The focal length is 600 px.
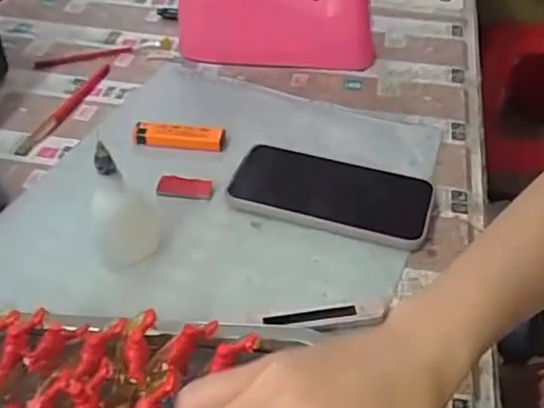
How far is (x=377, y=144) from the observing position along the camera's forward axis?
1.765 feet

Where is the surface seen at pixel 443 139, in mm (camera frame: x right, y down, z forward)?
(160, -61, 554)

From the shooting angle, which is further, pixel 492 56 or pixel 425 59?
pixel 492 56

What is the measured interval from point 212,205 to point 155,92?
6.98 inches

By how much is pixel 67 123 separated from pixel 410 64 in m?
0.36

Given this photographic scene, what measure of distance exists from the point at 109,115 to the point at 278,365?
41.1 cm

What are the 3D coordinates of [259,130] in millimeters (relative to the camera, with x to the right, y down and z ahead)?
(-12, -68, 554)

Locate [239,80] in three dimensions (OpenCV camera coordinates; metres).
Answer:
(-0.034, -0.129, 0.631)

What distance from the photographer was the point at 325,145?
53.3cm

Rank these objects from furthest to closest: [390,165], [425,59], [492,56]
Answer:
1. [492,56]
2. [425,59]
3. [390,165]

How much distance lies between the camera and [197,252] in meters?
0.46

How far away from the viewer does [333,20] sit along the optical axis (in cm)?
61.1

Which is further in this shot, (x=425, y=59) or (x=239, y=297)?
(x=425, y=59)

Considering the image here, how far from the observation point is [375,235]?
0.46m

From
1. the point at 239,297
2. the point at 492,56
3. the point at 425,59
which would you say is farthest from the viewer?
the point at 492,56

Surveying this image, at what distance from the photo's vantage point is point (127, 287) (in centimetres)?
44.2

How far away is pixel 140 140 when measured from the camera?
0.56 m

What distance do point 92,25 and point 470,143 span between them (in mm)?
469

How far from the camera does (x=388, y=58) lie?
2.160 feet

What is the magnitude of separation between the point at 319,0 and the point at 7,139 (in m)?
0.33

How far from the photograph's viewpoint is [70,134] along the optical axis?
1.891 feet

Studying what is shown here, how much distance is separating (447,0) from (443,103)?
23.4cm
